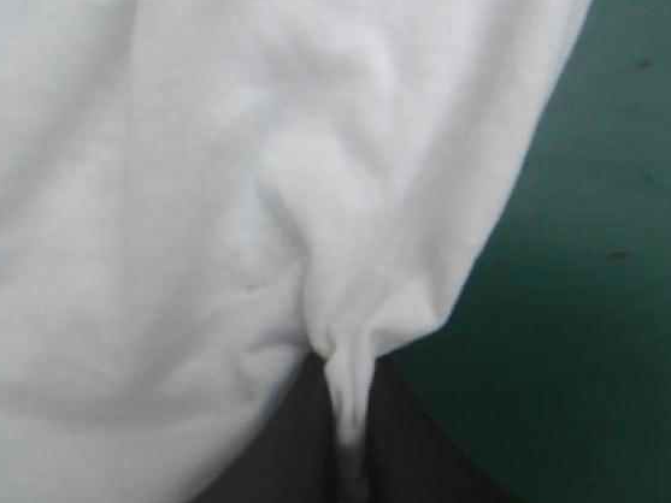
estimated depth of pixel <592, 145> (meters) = 0.099
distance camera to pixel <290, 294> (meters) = 0.110
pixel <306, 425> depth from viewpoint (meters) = 0.090
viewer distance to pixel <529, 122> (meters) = 0.097
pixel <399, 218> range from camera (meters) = 0.105
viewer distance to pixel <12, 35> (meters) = 0.098
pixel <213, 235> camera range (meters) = 0.105
